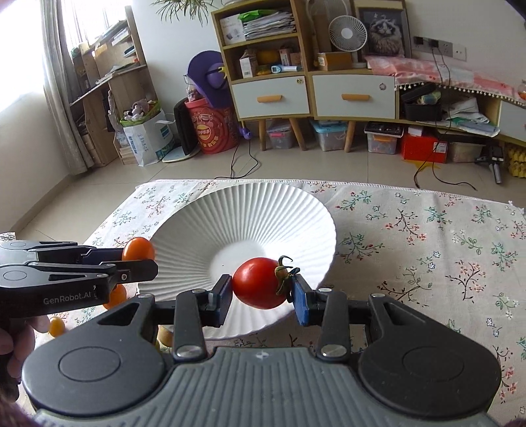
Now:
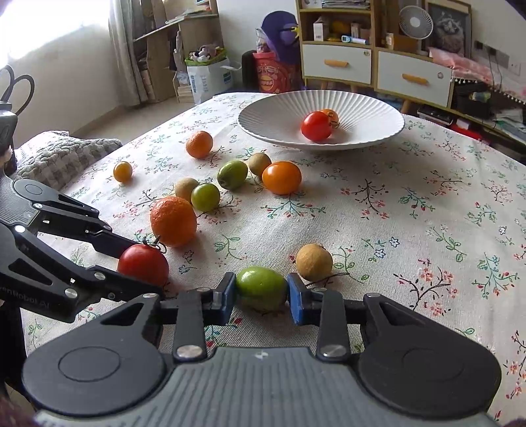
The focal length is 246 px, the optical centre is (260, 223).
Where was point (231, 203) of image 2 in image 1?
hidden
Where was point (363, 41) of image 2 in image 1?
[295, 68]
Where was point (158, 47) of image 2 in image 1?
[94, 107]
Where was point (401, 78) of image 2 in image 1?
[341, 100]
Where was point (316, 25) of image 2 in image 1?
[242, 60]
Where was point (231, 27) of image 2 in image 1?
[161, 75]
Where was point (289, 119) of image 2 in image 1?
[200, 244]
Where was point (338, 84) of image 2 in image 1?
[277, 120]
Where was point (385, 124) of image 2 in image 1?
[313, 244]
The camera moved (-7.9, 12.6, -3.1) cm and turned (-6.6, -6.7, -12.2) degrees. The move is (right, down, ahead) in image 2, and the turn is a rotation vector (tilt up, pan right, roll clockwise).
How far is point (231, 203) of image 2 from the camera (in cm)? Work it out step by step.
Same point in image 1: hidden, so can't triangulate
Estimated depth ≈ 23.0 cm
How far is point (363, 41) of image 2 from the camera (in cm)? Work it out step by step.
Same point in image 1: (295, 68)
Lens distortion: too large to triangulate
Estimated depth ≈ 82.9 cm
